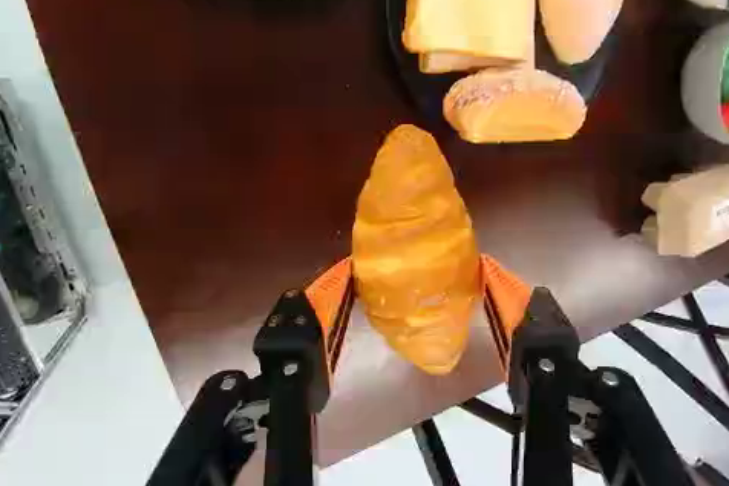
Q: Would the NumPy slice img[:, :img.shape[1] // 2] include the small beige carton @ <706, 213>? Format: JSON
A: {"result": "no"}
Q: Measured horizontally, which side edge of the photo is a longer distance from the small beige carton @ <706, 213>: right or left? Format: JSON
A: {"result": "left"}
Q: If this photo were flipped upside down, would the croissant appear above the oblong roll? Format: JSON
A: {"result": "yes"}
